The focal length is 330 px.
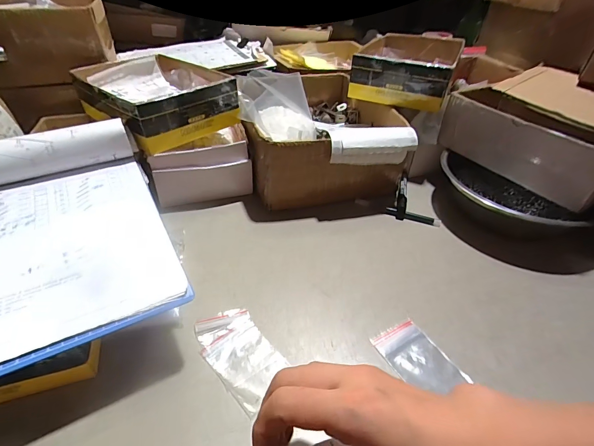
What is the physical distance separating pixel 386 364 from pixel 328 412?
6.96 inches

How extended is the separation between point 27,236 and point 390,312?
0.417 m

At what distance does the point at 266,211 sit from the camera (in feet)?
1.799

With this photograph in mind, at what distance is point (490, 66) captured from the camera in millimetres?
1048

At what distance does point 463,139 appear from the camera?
584 millimetres

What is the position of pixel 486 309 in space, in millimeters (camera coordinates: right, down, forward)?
(237, 109, 409)

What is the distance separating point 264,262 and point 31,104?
0.523 meters

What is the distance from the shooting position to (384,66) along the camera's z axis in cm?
59.8

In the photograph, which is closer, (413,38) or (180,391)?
(180,391)

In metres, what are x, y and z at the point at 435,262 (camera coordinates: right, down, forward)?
(0.202, 0.058, 0.477)

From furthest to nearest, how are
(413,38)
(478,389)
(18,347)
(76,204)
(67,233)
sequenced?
(413,38), (76,204), (67,233), (18,347), (478,389)

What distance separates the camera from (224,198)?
576 millimetres

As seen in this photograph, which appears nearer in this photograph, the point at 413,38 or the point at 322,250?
the point at 322,250

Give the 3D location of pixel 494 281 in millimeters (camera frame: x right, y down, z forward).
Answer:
(268, 79, 443)

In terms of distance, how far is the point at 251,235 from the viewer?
0.496 meters

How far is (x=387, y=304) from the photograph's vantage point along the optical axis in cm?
40.7

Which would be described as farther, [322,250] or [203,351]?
[322,250]

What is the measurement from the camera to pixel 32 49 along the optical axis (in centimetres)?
57.7

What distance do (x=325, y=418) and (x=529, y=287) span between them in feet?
1.281

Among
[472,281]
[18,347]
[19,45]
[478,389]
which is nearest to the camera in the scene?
[478,389]

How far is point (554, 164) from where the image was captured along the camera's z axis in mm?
476

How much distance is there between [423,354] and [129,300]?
0.307 meters

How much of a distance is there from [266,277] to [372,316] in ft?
0.468
